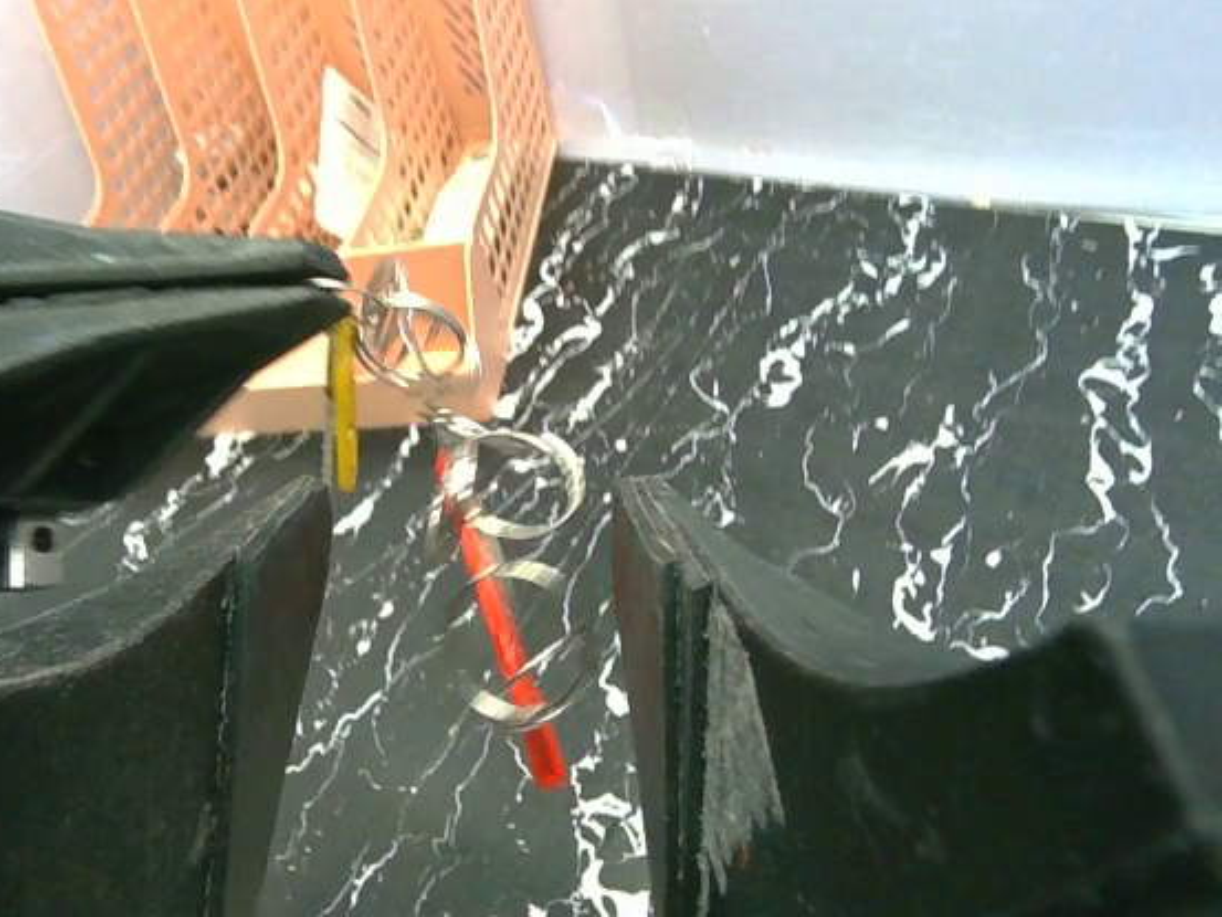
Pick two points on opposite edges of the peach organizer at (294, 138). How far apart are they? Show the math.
Physical span ≈ 35.9 cm
Edge pixels: (85, 138), (555, 138)
Span in pixels = 555 - 85 = 470 px
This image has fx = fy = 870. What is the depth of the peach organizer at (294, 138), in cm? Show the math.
Depth = focal length × physical span / span in pixels = 870 × 35.9 / 470 = 66.5 cm
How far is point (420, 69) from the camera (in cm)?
65.8
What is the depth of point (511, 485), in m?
0.481
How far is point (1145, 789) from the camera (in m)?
0.034
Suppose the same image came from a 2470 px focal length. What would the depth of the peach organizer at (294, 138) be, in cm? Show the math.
Depth = focal length × physical span / span in pixels = 2470 × 35.9 / 470 = 188.7 cm
